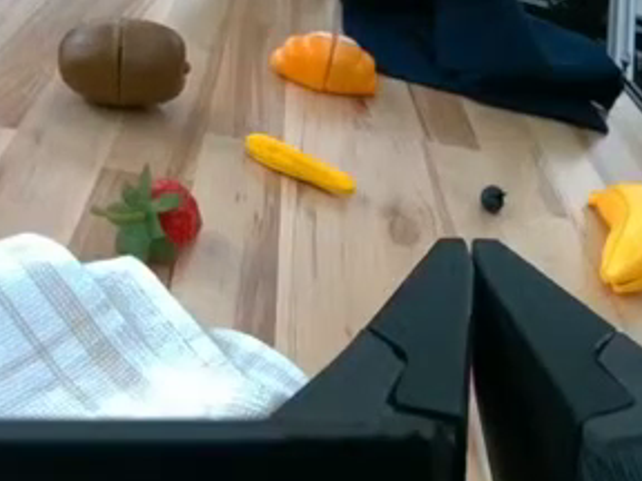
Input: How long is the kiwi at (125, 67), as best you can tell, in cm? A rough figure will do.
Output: My estimate is 6 cm.
